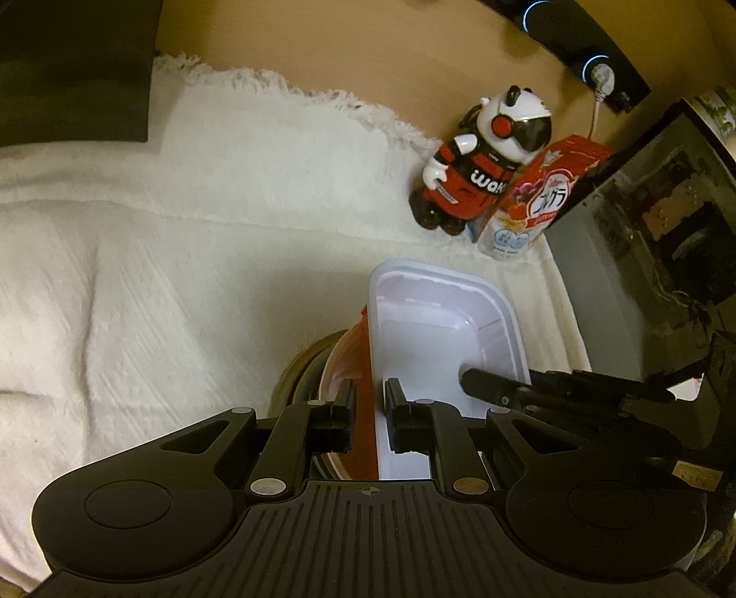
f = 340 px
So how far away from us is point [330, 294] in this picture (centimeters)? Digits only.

37

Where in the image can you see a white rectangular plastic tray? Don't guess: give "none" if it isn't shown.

[437, 331]

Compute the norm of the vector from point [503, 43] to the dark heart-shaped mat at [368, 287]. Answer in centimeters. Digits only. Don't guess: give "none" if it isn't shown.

none

